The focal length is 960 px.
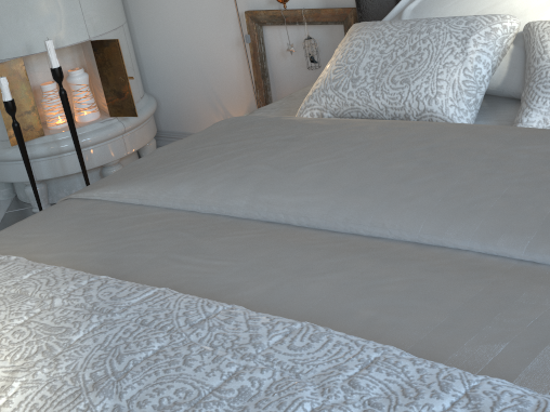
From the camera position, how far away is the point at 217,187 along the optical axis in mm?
1991

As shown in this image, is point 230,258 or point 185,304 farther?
point 230,258

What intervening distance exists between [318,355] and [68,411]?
1.09 ft

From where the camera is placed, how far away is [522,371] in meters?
1.23

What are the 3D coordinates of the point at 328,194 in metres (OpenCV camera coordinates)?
(0.10, -0.02, 1.81)

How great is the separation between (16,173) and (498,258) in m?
2.66

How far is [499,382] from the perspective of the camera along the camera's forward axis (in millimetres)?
1141

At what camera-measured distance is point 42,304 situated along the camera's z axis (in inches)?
61.5

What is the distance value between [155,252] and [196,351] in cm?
52

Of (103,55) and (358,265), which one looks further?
(103,55)

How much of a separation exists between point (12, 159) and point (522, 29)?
7.15 ft

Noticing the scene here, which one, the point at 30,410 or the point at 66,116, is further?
the point at 66,116

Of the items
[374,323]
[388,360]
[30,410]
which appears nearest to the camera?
[388,360]

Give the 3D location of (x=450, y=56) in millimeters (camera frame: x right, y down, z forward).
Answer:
(417, -355, 2245)

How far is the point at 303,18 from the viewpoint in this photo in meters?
3.48

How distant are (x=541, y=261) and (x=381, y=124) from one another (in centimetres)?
69

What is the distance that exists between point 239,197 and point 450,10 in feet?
3.41

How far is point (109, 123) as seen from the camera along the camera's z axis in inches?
150

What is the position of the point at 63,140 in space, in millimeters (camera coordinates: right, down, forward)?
(-810, -255, 3739)

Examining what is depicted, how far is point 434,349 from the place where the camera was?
131cm

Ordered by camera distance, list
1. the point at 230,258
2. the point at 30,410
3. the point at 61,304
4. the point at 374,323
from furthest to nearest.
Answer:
the point at 230,258 → the point at 61,304 → the point at 374,323 → the point at 30,410

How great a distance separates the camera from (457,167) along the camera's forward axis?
176 cm

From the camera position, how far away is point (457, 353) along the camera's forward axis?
1.30m
